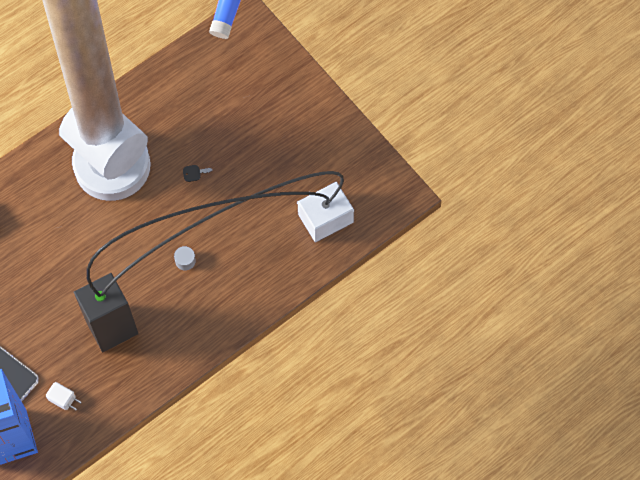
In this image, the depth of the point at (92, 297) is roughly 241 cm.
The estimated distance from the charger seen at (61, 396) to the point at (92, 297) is 17 cm.
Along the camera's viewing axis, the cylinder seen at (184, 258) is 256 cm out.
